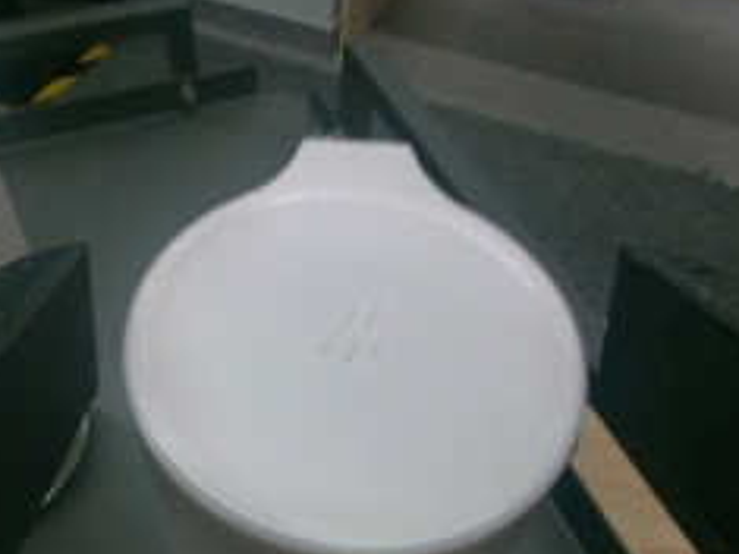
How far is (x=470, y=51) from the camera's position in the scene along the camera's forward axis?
177.8 centimetres

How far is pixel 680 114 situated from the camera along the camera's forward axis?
1.668 m

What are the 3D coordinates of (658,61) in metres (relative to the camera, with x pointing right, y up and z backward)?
(0.730, 0.552, -1.805)

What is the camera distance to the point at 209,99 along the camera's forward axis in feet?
1.228

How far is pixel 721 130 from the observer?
1.638 metres

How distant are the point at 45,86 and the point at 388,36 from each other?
2.891 feet

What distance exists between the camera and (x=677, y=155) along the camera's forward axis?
1.565 m

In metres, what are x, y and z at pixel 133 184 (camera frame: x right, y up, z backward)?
(-0.119, 0.047, -0.331)

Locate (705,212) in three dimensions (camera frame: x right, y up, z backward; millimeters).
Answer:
(670, 133, -1456)

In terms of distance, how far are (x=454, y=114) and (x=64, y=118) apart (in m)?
1.328

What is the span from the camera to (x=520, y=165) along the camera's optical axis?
1503 mm

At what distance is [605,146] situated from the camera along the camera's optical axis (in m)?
1.565

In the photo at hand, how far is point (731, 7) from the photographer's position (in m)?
2.014

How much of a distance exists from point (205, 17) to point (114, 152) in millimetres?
1589

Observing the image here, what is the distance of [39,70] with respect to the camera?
149.7cm
